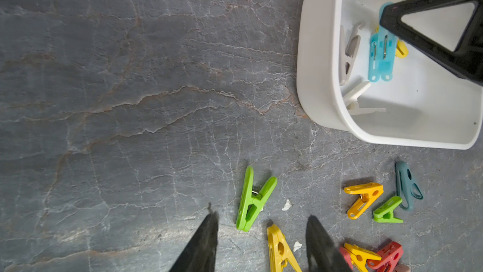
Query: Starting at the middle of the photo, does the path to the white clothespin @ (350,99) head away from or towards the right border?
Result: towards
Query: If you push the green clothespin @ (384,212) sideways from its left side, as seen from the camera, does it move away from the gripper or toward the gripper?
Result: away from the gripper
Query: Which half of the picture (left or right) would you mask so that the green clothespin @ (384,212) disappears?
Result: right
